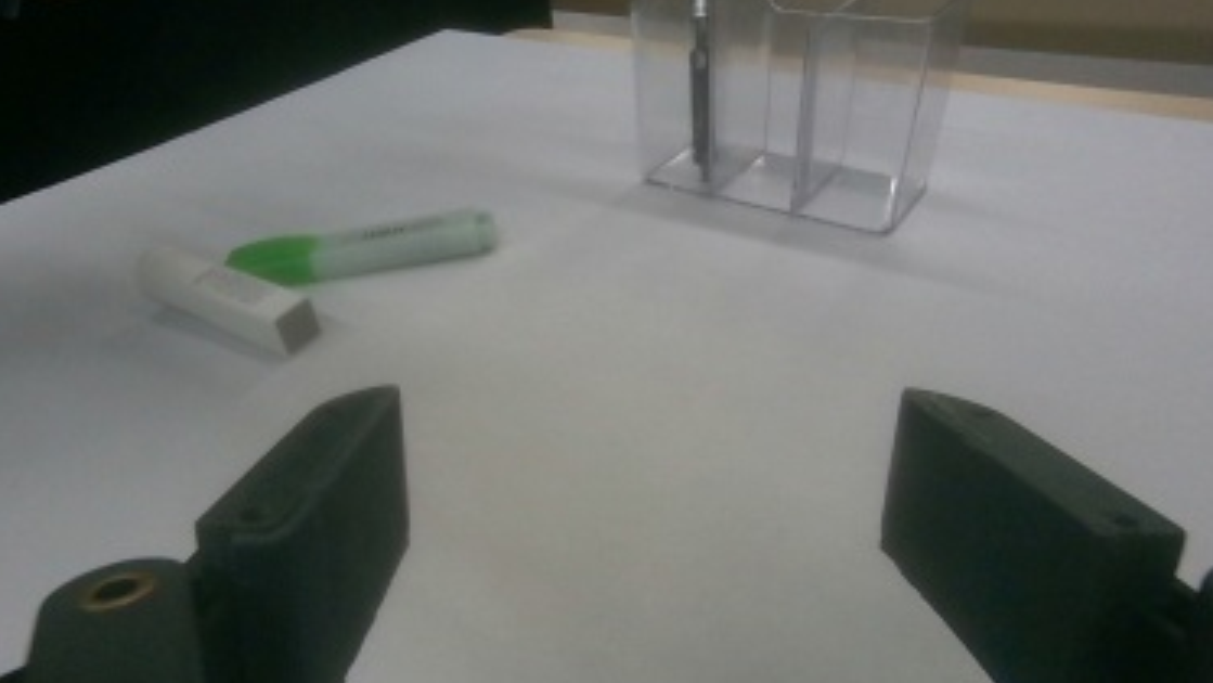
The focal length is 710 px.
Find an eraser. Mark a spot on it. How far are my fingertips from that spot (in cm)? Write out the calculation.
Where the fingertips would meet: at (636, 422), depth ≈ 11.2 cm
Eraser: at (226, 300), depth ≈ 27.6 cm
Ahead = object depth - fingertip depth = 27.6 - 11.2 = 16.4 cm
Right of the fingertips ≈ -14.8 cm
Down from the fingertips ≈ -3.8 cm
Straight-line distance = sqrt(ahead^2 + right^2 + down^2) = sqrt(16.4^2 + (-14.8)^2 + (-3.8)^2) = 22.4 cm
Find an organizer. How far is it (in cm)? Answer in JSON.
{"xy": [850, 125], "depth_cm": 28.0}
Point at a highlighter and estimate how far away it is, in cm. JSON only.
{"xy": [365, 239], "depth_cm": 31.7}
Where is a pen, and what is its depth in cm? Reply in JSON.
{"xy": [697, 69], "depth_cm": 30.5}
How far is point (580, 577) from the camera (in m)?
0.19
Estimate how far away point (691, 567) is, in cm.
18.8
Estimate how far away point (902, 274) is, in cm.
27.9
